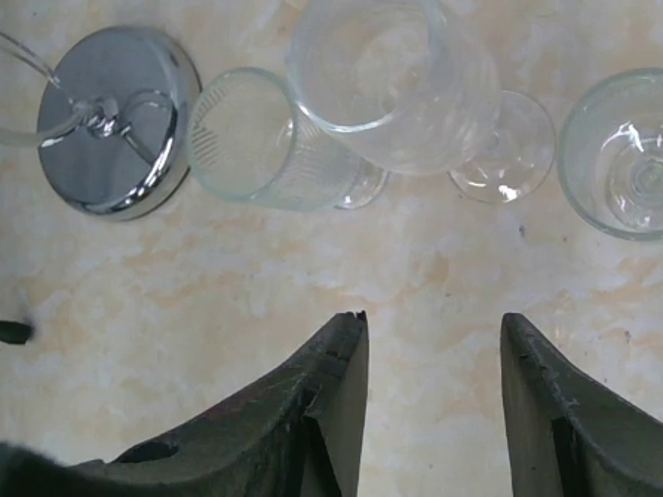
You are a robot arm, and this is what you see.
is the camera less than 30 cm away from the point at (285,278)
no
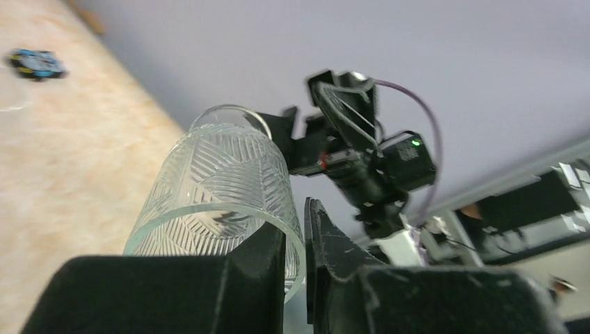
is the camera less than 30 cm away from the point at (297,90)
no
